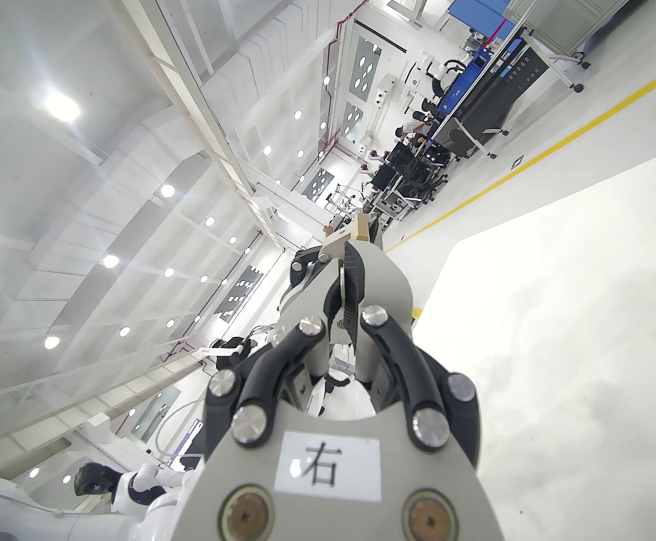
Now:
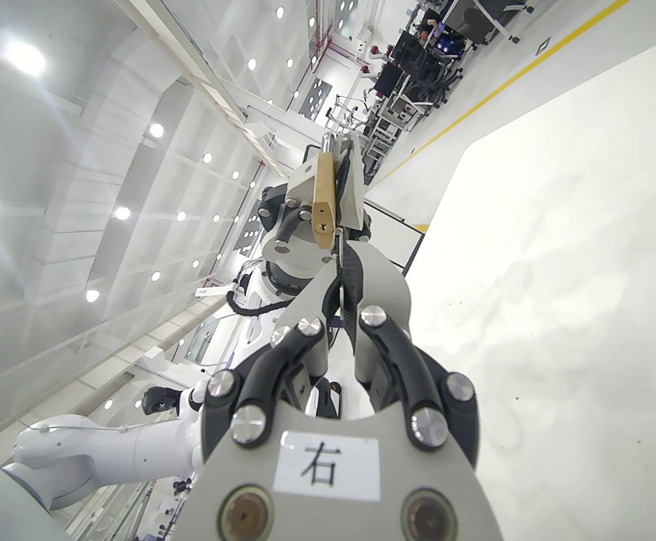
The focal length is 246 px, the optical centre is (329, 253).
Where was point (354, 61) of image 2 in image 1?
[355, 159]
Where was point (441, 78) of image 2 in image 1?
[429, 180]
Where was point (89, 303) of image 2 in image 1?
[47, 349]
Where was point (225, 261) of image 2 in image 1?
[202, 324]
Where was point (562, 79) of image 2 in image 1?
[535, 190]
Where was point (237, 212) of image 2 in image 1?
[226, 275]
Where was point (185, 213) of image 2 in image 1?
[173, 270]
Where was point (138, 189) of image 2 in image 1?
[136, 240]
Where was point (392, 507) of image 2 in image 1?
on the gripper
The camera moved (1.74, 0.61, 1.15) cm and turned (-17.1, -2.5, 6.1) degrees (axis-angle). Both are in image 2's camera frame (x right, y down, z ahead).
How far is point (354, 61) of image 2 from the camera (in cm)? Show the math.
In image 1: (355, 159)
Lens distortion: small
With the camera's turn undone = (355, 159) rotated by (17.1, 2.5, -6.1) degrees = (355, 56)
Shift in y = 56 - 61 = -5 px, too small to triangulate
Depth by eye ≈ 602.1 cm
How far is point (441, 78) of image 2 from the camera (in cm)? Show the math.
In image 1: (429, 180)
Lens distortion: small
With the camera's turn undone = (429, 180) rotated by (17.1, 2.5, -6.1) degrees = (445, 73)
Shift in y = 73 - 78 = -5 px, too small to triangulate
Depth by eye ≈ 356.8 cm
